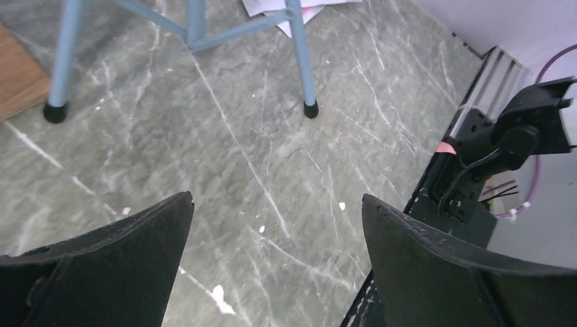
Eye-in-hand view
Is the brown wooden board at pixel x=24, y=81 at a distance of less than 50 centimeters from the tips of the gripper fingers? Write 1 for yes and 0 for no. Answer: 1
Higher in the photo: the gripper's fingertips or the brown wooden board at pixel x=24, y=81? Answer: the brown wooden board at pixel x=24, y=81
